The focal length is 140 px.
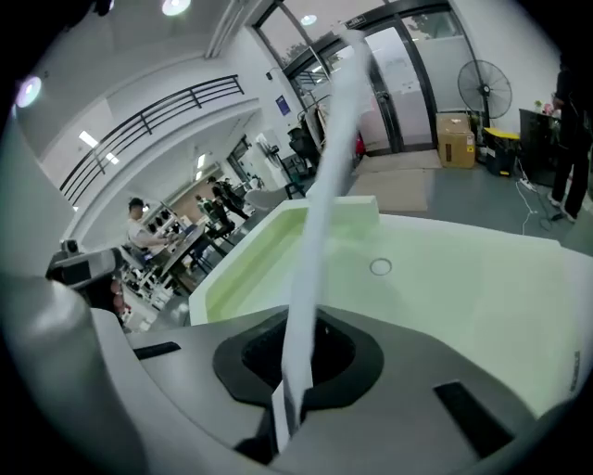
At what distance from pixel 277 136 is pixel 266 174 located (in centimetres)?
122.4

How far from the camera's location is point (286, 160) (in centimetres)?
356.8

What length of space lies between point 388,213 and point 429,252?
1392mm

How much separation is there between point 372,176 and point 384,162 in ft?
1.92

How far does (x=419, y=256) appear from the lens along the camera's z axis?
0.15 m

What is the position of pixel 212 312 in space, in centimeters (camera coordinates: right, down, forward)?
(-15.7, 13.1, 20.1)

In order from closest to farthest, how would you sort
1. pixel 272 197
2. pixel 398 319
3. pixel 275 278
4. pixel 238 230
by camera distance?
pixel 398 319
pixel 275 278
pixel 272 197
pixel 238 230

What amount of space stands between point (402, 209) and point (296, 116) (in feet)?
10.29

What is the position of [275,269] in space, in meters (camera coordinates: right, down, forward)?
(-0.052, 0.063, 0.262)

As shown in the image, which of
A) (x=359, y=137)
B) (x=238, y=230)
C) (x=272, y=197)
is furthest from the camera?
(x=238, y=230)

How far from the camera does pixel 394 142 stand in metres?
2.17

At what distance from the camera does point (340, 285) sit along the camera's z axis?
0.18 meters

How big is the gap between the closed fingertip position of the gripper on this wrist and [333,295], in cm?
8.1

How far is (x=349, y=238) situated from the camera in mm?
229

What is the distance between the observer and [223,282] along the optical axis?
0.24 metres

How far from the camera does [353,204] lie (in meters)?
0.22

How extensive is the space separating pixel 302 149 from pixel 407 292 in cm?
236.6

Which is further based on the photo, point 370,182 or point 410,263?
point 370,182

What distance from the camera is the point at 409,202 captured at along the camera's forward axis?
1.27 meters

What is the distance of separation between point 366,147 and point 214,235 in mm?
3984

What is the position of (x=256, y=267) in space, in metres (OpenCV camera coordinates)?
(-0.097, 0.064, 0.278)

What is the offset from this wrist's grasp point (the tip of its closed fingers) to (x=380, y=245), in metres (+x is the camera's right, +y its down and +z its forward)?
(0.121, -0.040, 0.085)

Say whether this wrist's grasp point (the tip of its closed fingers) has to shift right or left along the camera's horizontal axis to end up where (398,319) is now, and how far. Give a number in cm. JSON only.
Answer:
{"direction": "right", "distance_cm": 10.5}

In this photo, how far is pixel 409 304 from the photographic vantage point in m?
0.12

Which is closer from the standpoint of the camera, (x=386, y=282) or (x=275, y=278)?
(x=386, y=282)

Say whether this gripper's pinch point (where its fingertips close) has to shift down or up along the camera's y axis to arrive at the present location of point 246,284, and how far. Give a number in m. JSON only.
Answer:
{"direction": "down", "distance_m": 0.041}

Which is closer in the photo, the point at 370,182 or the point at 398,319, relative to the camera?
the point at 398,319
